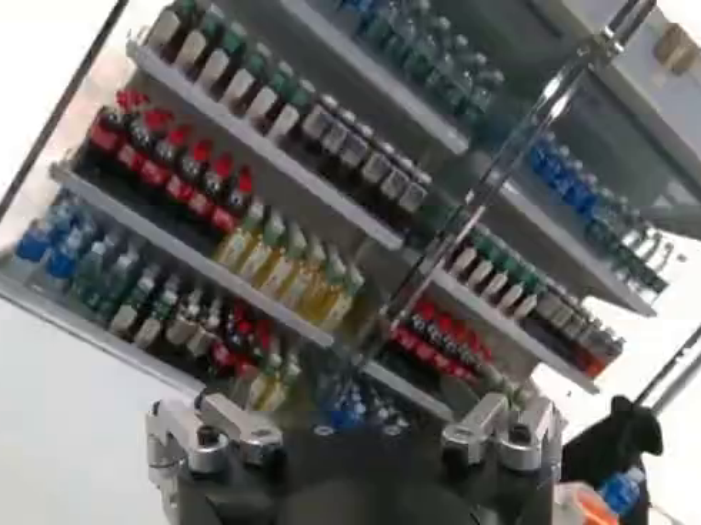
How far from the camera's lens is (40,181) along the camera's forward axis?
1.432 m

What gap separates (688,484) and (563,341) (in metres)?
1.987

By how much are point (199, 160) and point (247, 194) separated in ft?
0.523

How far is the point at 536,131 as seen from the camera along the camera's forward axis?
1310 millimetres

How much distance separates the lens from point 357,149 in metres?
1.345

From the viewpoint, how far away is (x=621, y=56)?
1.412m

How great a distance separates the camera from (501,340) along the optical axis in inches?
78.35

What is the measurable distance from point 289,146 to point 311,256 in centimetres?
31.6

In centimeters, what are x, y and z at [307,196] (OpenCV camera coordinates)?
(-15.2, -23.0, 163.7)

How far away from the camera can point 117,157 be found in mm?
1160

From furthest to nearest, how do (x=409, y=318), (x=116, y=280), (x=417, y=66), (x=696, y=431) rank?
(x=696, y=431) > (x=409, y=318) > (x=417, y=66) > (x=116, y=280)

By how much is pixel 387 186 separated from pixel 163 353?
2.639 feet

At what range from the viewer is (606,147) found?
1645 millimetres

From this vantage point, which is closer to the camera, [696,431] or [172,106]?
[172,106]

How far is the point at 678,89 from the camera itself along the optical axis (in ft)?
4.891

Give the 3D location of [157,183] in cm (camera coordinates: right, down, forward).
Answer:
(-50.1, -20.5, 119.3)

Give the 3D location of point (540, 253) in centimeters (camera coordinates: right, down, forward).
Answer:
(72.1, -3.5, 184.7)

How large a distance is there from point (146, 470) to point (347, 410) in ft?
3.764

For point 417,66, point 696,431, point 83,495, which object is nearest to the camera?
point 83,495

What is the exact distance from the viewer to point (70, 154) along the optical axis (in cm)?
114.9

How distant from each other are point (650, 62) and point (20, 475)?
5.743 ft
